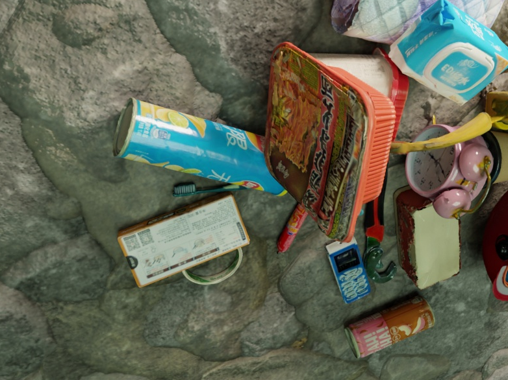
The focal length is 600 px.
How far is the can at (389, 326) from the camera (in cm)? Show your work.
Opposite edges: (349, 343), (431, 308)
Actual span parallel to the image plane ≈ 15.1 cm
Span in pixels = √((431 - 349)² + (343 - 308)²) = 89 px
Distance = focal length · actual span / span in pixels = 600 · 15.1 / 89 = 101.8 cm
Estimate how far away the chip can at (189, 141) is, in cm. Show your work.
Opposite edges: (113, 148), (286, 191)
Actual span parallel to the image plane ≈ 21.4 cm
Span in pixels = √((286 - 113)² + (191 - 148)²) = 178 px
Distance = focal length · actual span / span in pixels = 600 · 21.4 / 178 = 72.1 cm
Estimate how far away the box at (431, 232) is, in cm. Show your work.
Opposite edges: (409, 187), (417, 287)
Actual span parallel to the image plane ≈ 15.6 cm
Span in pixels = √((417 - 409)² + (287 - 187)²) = 100 px
Distance = focal length · actual span / span in pixels = 600 · 15.6 / 100 = 93.6 cm
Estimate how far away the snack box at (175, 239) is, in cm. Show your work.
Opposite edges: (129, 266), (244, 223)
Actual span parallel to the image plane ≈ 16.0 cm
Span in pixels = √((244 - 129)² + (266 - 223)²) = 123 px
Distance = focal length · actual span / span in pixels = 600 · 16.0 / 123 = 78.0 cm
